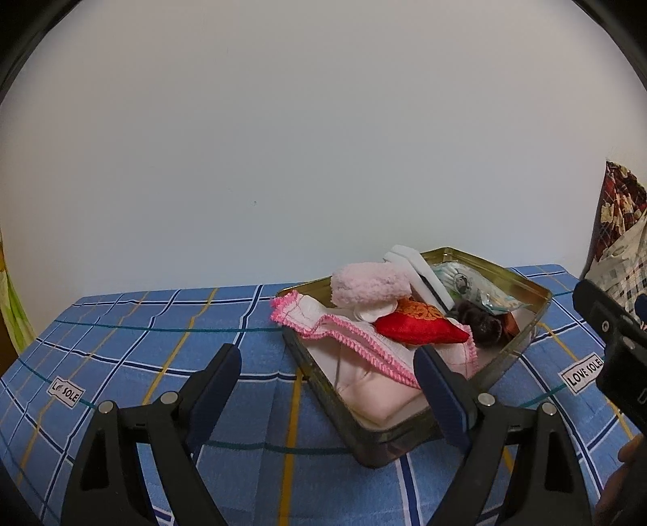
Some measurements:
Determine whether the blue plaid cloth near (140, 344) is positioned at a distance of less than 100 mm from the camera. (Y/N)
N
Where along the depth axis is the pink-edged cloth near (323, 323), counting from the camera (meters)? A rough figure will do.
0.19 m
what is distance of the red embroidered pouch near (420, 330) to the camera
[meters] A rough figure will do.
0.18 m
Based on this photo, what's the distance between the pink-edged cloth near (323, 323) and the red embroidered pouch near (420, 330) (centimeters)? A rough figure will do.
8 cm
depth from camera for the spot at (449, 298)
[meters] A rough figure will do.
0.24 m
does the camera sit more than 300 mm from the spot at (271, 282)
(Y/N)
Y
